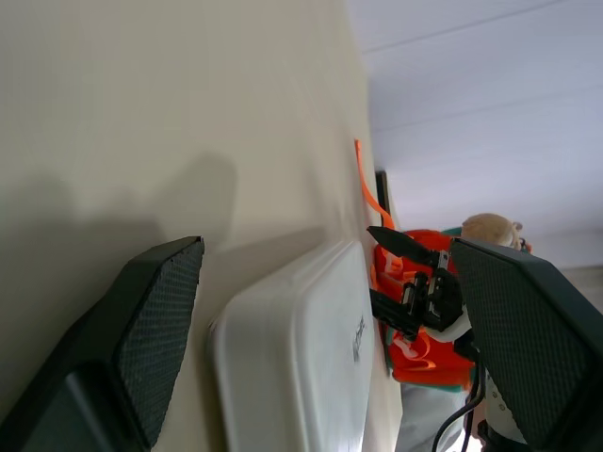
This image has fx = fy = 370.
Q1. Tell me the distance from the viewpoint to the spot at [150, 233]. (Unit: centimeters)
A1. 9.6 centimeters

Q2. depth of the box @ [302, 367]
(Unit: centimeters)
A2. 9.9 centimeters

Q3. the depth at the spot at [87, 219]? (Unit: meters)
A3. 0.078 meters

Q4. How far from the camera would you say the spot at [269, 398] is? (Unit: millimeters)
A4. 98 millimeters

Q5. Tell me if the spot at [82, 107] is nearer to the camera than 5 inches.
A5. yes

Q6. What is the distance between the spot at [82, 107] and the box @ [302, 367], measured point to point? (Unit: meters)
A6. 0.082 meters

